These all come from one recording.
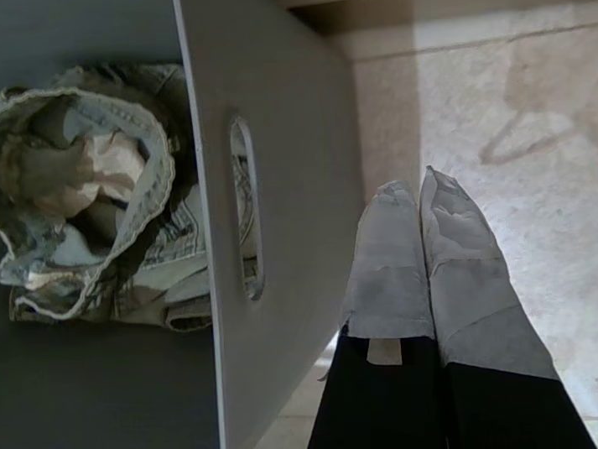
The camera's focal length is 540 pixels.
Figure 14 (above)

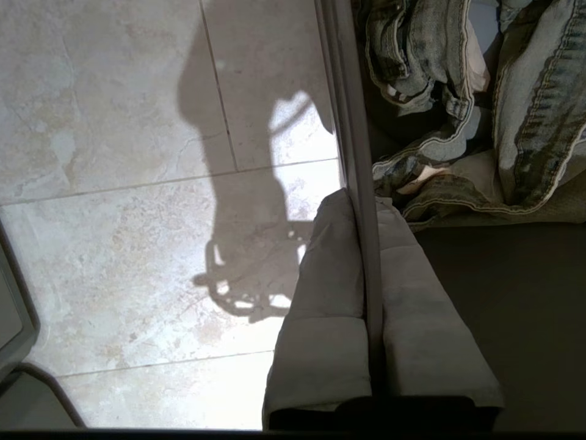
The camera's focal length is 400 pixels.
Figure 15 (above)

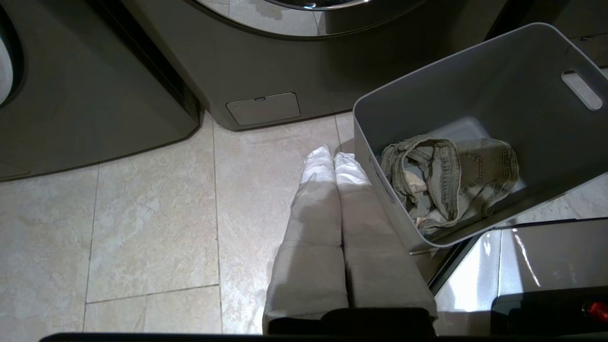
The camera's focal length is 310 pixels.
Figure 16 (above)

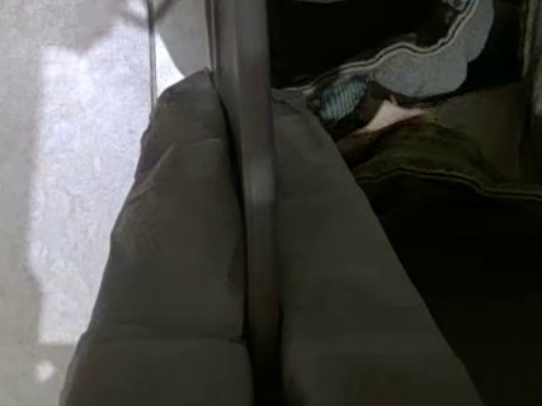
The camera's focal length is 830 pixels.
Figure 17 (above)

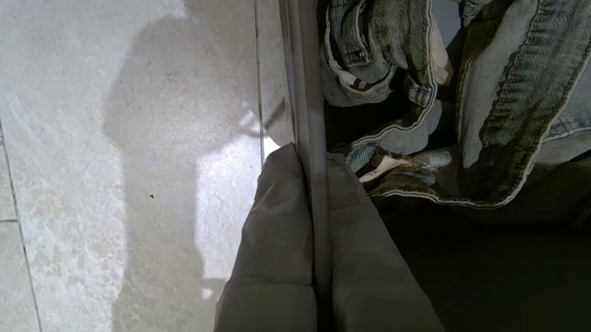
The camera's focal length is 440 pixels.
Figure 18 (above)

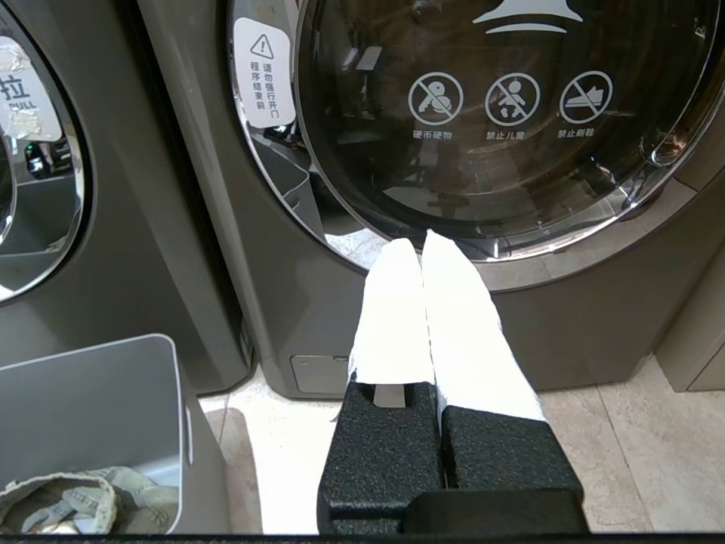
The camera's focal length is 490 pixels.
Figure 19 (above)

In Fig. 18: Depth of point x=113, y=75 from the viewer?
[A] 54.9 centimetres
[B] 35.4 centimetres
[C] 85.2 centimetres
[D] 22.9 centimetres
A
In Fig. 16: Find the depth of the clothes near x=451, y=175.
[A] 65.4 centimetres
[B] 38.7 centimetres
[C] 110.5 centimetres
A
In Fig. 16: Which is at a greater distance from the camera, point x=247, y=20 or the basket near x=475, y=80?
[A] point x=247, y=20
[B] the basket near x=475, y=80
B
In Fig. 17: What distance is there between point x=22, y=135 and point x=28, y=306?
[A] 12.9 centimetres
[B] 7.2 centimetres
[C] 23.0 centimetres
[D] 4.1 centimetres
A
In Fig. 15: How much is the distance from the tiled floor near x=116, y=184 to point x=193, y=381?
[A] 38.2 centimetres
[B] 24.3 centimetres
A
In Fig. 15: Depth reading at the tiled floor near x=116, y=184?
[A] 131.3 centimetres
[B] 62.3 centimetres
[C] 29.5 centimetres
B
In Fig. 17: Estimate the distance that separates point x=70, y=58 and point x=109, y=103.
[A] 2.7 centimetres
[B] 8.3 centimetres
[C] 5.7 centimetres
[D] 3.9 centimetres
D
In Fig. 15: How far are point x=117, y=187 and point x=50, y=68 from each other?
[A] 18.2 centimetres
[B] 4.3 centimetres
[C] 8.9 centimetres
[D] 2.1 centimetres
A
